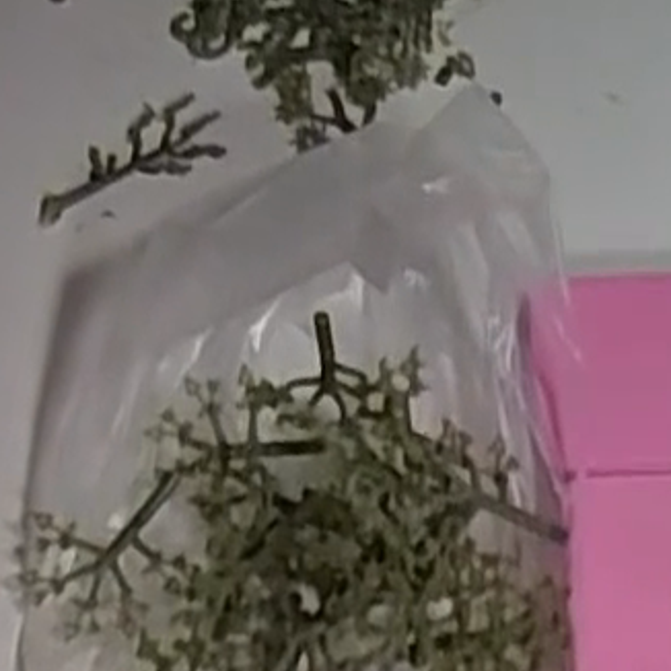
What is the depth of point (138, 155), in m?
0.36
